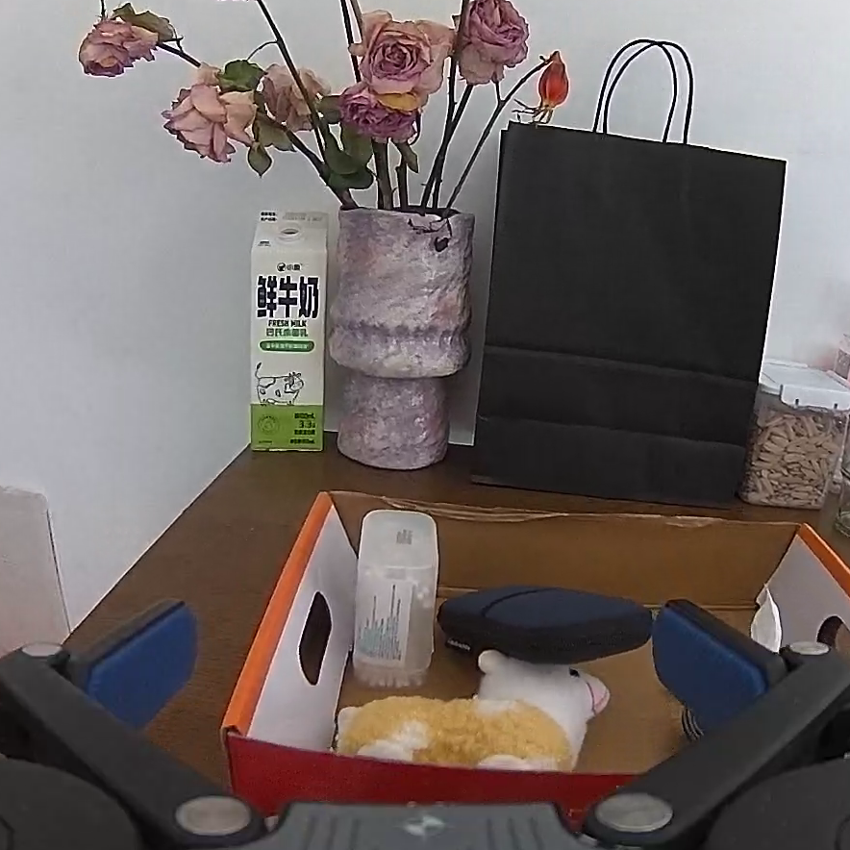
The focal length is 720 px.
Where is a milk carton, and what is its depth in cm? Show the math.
Location: (288, 335)
Opposite edges: (286, 451), (290, 212)
Apparent span = √((290 - 286)² + (451 - 212)²) = 239 px
Real span ≈ 23.6 cm
Depth = focal length · real span / apparent span = 720 · 23.6 / 239 = 71.1 cm
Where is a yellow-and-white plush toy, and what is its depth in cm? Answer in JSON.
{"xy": [471, 724], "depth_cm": 28.4}
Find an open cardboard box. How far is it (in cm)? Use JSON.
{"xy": [279, 613], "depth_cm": 33.2}
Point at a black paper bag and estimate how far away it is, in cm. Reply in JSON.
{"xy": [630, 335], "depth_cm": 62.0}
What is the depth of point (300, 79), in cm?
56.2
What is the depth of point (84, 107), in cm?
72.2
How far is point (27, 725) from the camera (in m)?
0.076
